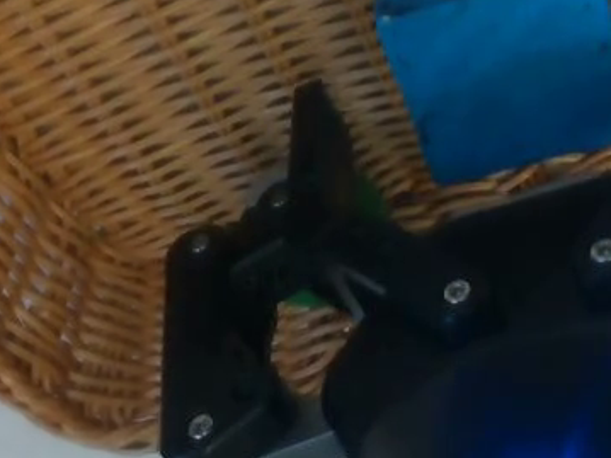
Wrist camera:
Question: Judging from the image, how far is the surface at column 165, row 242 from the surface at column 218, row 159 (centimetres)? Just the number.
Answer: 4.1

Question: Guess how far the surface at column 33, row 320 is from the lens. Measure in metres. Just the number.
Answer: 0.319

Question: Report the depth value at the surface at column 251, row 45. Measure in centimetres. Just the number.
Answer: 28.9

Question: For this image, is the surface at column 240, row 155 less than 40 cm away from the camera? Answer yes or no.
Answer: yes

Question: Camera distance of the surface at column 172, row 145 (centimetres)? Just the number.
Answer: 31.3

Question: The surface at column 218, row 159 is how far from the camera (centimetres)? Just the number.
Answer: 31.6

